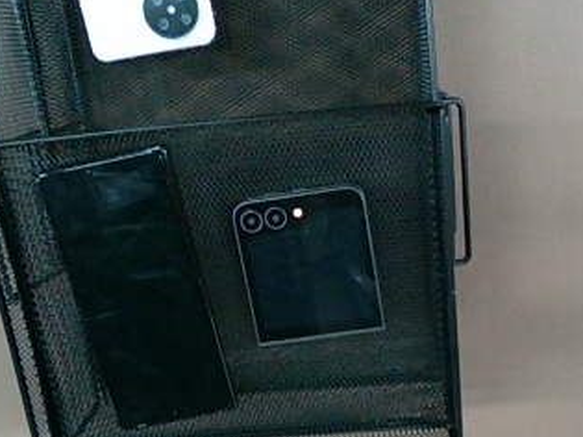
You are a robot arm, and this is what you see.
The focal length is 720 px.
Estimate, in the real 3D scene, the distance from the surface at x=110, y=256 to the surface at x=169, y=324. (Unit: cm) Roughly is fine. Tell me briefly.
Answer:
5 cm or so.
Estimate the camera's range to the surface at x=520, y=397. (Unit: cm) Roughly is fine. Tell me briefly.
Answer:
Maybe 54 cm.
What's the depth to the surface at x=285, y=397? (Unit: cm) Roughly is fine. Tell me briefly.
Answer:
Somewhere near 49 cm.
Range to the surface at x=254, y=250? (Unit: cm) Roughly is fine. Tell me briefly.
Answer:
Close to 39 cm.
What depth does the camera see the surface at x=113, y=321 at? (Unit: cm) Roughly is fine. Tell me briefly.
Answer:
Its depth is about 42 cm.
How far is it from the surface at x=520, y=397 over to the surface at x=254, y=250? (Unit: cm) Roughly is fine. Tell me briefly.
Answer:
Looks like 28 cm.
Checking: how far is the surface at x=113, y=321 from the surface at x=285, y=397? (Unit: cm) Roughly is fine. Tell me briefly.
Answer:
About 14 cm apart.
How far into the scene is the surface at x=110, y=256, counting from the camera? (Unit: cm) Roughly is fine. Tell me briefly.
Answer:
The camera is 41 cm from the surface at x=110, y=256.
